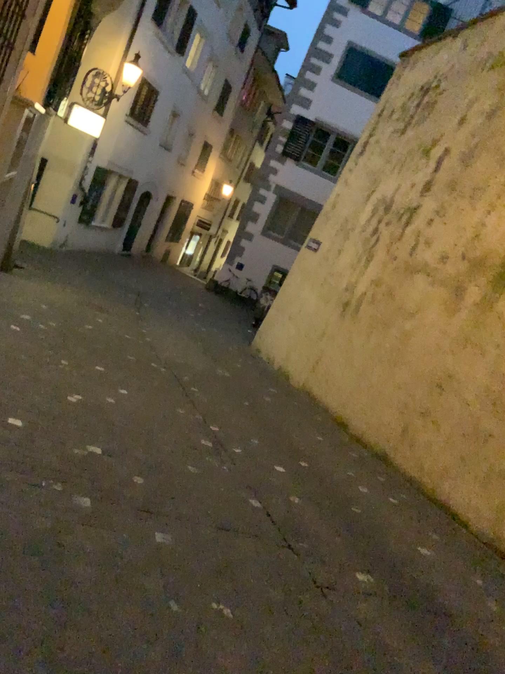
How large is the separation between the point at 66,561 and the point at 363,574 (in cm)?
192

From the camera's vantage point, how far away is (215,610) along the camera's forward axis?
7.86ft

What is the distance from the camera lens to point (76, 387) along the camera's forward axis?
15.3 feet

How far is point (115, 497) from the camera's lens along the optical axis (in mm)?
3035

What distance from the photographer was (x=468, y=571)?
13.7 feet

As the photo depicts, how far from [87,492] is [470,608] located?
246 cm

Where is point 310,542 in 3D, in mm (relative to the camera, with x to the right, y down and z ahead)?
(377, 1368, 3611)

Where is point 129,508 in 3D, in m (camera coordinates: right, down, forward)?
(-0.66, 0.95, 2.99)

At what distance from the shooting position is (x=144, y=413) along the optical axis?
4895 millimetres

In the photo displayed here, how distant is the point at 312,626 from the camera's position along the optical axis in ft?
8.61

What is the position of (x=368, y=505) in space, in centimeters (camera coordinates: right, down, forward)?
(100, 151, 484)

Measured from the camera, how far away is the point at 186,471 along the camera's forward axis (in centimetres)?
396

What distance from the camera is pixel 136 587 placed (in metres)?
2.31

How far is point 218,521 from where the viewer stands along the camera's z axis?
336 centimetres
